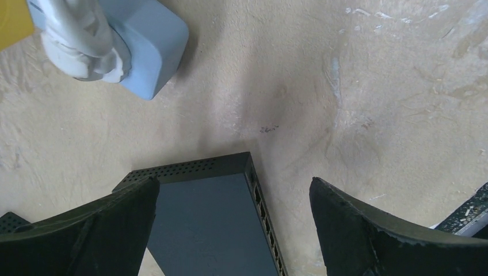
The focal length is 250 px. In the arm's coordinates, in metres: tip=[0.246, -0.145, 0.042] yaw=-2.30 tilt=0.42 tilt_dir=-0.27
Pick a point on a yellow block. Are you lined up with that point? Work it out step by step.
Yellow block: at (15, 20)
Going straight down, the gripper lands at: (236, 176)
Error right in the image: about -0.106 m
Error up in the image: about 0.085 m
Image right, in the arm's axes = (cos(yaw), sin(yaw)) = (cos(-2.30), sin(-2.30)) = (-0.666, -0.746)
Image up, in the arm's axes = (-sin(yaw), cos(yaw)) = (0.746, -0.666)
Move = error right * image right + error up * image up = -0.106 * (-0.666, -0.746) + 0.085 * (0.746, -0.666) = (0.134, 0.022) m
New position = tip + move = (0.246, -0.145) + (0.134, 0.022) = (0.380, -0.123) m
Length of the move = sqrt(0.134^2 + 0.022^2) = 0.136 m
Lined up (within 0.02 m)? 0.136 >= 0.02, so no
